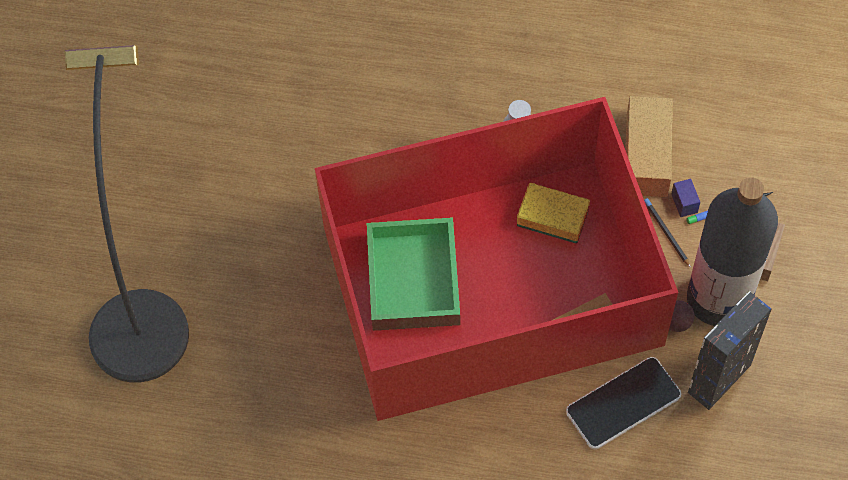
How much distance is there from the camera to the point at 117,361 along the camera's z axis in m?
2.36

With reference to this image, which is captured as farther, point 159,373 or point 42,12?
point 42,12

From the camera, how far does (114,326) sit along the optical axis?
2387 millimetres

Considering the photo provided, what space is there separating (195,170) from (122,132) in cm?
12.7

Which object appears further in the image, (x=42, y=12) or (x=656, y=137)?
(x=42, y=12)

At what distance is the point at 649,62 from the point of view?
101.54 inches

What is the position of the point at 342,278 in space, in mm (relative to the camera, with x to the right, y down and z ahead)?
(-107, 50, 2310)

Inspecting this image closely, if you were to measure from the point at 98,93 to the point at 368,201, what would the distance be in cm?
42.3

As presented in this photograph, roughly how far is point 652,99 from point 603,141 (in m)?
0.13

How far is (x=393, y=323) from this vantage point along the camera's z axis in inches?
93.49

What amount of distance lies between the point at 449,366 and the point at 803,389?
0.48m

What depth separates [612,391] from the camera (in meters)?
2.34

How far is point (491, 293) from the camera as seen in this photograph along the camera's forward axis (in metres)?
2.41

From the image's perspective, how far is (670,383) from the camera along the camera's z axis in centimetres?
234.2

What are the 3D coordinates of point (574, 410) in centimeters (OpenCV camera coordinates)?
(19.9, 22.5, 232.8)

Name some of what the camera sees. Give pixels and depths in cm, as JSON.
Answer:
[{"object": "pencil", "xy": [666, 231], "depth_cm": 244.5}, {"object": "tray", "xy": [413, 274], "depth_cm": 242.6}]

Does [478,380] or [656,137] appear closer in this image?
[478,380]

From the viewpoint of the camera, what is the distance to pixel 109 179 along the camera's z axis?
2.51 metres
